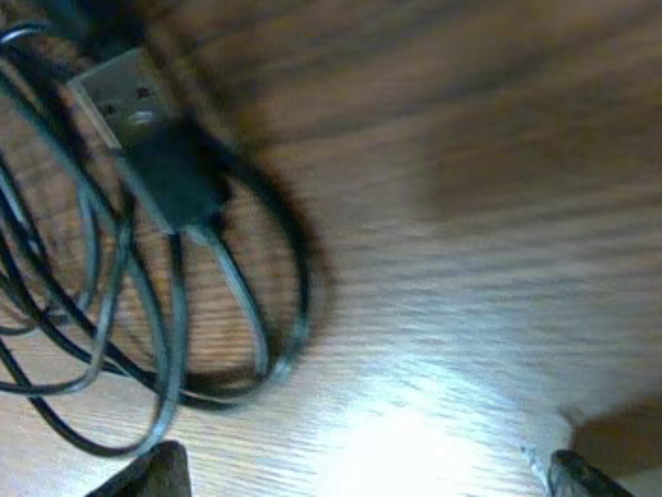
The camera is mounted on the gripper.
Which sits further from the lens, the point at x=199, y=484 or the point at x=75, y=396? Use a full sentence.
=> Between the point at x=75, y=396 and the point at x=199, y=484, the more distant from the lens is the point at x=75, y=396.
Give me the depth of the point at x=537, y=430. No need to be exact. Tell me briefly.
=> The depth at the point at x=537, y=430 is 10 cm.
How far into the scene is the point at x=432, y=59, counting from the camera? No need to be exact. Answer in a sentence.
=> The distance between the camera and the point at x=432, y=59 comes out to 8 cm.
